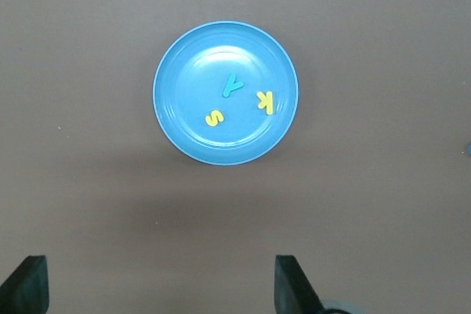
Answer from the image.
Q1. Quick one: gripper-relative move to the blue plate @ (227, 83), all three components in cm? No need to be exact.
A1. right by 7 centimeters / up by 8 centimeters / forward by 38 centimeters

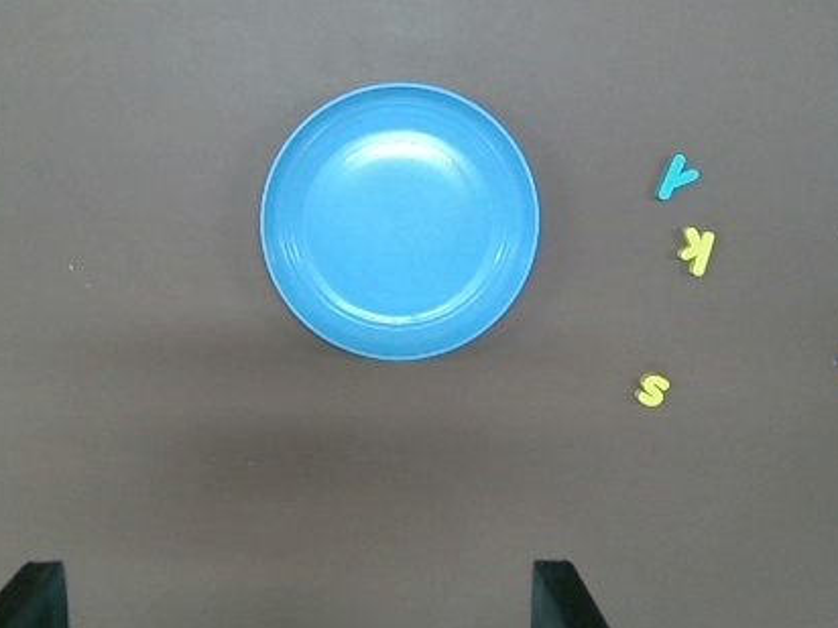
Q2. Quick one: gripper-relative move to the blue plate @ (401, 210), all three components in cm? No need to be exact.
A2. right by 5 centimeters / up by 8 centimeters / forward by 42 centimeters

